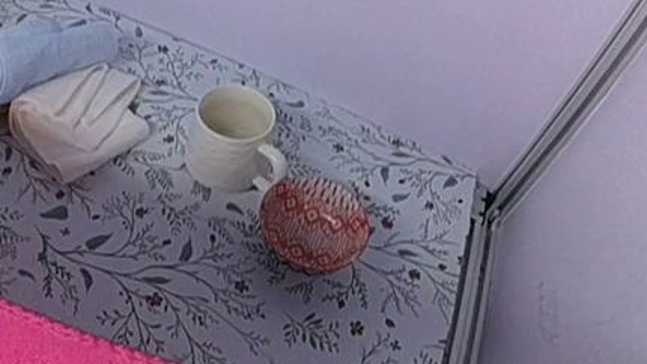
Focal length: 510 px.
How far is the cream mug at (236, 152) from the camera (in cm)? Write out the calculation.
True span ≈ 12.1 cm
Opposite edges: (236, 86), (236, 191)
Apparent span = 191 − 86 = 105 px
Distance from the camera = focal length × true span ÷ apparent span = 510 × 12.1 ÷ 105 = 58.8 cm
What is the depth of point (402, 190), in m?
0.664
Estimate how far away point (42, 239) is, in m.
0.472
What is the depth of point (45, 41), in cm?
51.8
